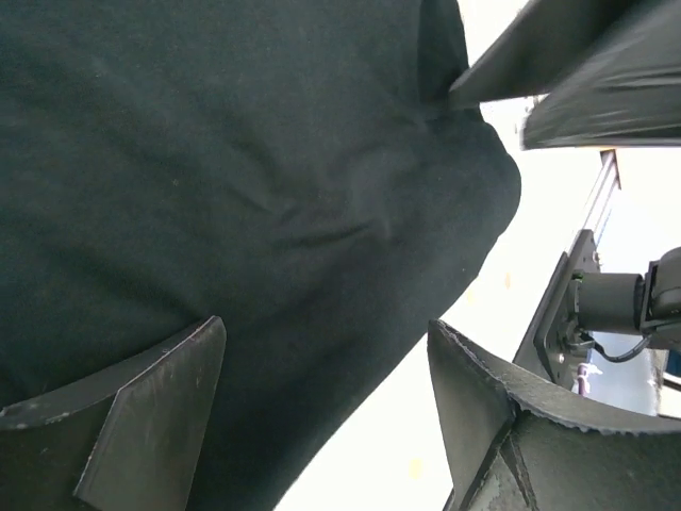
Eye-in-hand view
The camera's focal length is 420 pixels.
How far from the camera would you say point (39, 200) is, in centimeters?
10.5 centimetres
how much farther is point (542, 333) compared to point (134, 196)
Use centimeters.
26.8 centimetres
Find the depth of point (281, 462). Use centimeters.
16.0 centimetres
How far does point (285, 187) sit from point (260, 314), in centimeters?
5.0 centimetres
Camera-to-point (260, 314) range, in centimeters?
15.6 centimetres
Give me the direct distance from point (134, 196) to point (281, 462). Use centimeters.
11.1 centimetres
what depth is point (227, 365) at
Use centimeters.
14.7 centimetres
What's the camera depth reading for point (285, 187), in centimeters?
16.2 centimetres
